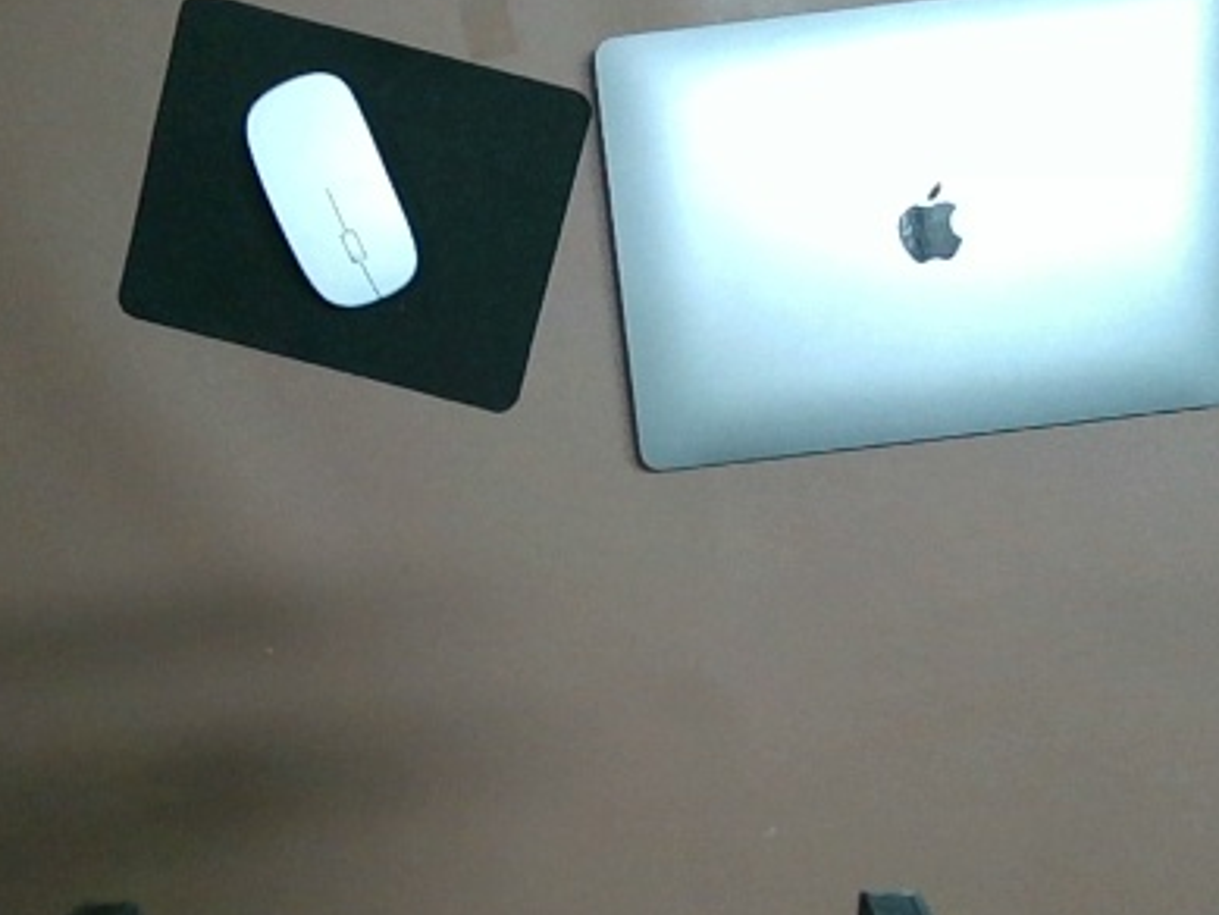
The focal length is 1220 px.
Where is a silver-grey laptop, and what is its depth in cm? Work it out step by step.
Pixel: (919, 217)
Opposite edges: (905, 5), (957, 435)
Span in pixels = sqrt((957 - 905)^2 + (435 - 5)^2) = 433 px
Actual span: about 20.9 cm
Distance from the camera = focal length * actual span / span in pixels = 1220 * 20.9 / 433 = 58.9 cm
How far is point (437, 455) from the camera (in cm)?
61.6
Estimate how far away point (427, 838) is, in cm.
64.4
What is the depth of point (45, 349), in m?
0.612
